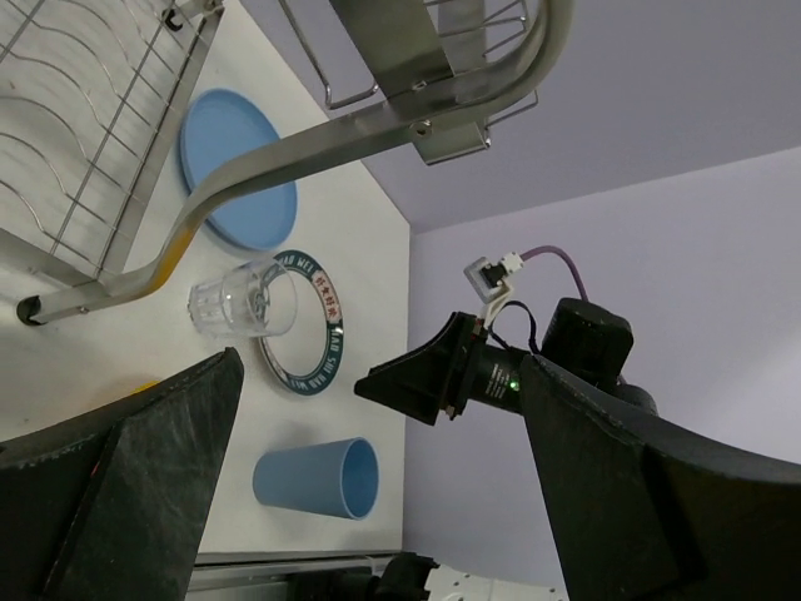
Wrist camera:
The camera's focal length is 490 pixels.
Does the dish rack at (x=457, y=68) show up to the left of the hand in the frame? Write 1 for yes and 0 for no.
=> 0
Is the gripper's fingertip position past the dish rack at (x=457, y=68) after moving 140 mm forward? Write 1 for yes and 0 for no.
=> 1
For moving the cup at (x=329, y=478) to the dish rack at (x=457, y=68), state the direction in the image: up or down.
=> Up
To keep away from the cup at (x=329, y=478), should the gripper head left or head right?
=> Right
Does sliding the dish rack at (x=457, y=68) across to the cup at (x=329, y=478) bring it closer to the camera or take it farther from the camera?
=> Farther
